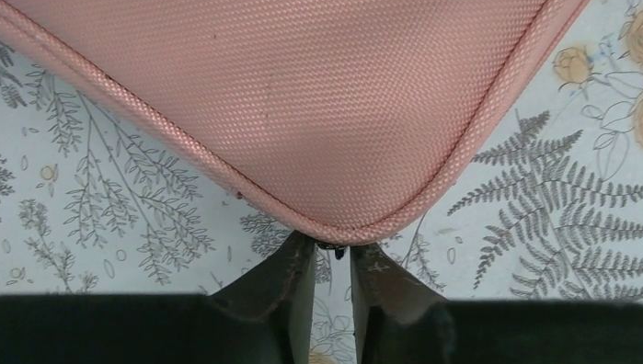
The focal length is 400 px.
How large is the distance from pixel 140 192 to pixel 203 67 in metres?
0.138

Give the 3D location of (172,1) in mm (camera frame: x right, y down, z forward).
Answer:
(-40, -49, 108)

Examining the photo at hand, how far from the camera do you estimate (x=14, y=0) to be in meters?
0.115

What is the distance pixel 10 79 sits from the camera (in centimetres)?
22.5

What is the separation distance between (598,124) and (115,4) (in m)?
0.213

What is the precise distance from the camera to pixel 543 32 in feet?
0.339

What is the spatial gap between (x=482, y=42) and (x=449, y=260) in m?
0.133

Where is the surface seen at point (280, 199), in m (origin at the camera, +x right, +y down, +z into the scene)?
(-0.012, 0.005, 0.116)

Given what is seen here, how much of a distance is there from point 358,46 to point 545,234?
157mm

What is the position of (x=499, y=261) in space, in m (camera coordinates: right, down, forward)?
(0.095, 0.042, 0.205)

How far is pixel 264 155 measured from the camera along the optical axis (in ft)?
0.369

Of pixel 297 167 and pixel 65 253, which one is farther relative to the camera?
pixel 65 253

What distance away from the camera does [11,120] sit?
228 millimetres

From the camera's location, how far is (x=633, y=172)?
0.192m

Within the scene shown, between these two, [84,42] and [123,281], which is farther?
[123,281]

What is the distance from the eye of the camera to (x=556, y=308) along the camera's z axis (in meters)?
0.033

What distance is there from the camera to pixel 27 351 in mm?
32

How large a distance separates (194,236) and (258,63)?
0.464ft

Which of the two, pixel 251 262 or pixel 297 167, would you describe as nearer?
pixel 297 167

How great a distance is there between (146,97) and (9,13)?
0.046m

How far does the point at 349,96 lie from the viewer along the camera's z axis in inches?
4.21
